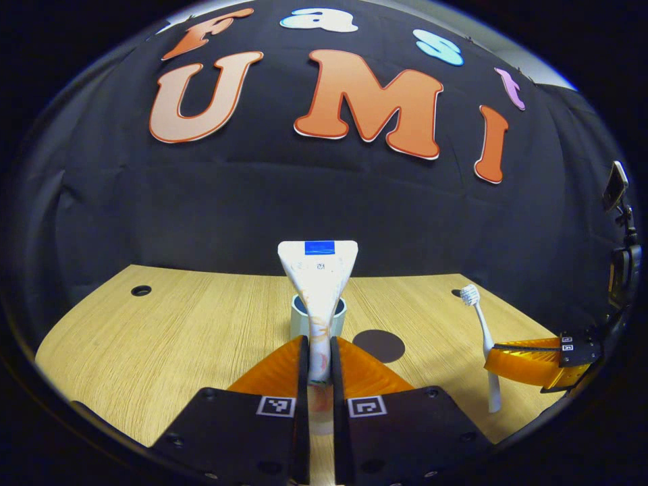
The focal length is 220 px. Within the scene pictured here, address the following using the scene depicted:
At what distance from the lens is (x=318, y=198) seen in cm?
51.8

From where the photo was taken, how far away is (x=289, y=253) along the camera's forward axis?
0.499ft

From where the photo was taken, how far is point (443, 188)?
0.540 m

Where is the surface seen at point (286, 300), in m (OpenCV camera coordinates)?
(-0.088, 0.156, 0.491)

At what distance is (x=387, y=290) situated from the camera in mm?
578

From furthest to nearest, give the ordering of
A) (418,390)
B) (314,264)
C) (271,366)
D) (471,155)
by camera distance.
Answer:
(471,155) > (314,264) > (271,366) > (418,390)

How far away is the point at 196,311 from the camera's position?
391 mm

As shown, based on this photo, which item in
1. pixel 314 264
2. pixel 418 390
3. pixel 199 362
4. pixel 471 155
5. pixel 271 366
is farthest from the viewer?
pixel 471 155

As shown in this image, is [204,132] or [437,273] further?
[437,273]

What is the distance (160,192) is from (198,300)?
0.342 meters

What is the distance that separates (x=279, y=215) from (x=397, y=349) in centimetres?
43.3

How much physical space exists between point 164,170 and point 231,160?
0.656 feet

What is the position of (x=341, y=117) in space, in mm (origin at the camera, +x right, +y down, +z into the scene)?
(46, -339, 435)

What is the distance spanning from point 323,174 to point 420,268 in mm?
455

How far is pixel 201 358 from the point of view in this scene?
26.9 cm

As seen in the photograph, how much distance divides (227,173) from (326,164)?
24.1 centimetres

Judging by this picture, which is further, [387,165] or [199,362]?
[387,165]

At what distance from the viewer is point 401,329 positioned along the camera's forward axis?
41.3 cm

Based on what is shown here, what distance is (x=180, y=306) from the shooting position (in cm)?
39.5

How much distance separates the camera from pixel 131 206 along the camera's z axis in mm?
439

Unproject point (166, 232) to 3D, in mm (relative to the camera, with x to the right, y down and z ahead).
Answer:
(-445, -36, 494)

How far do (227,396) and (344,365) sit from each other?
6.5 centimetres

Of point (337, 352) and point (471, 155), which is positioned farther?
point (471, 155)
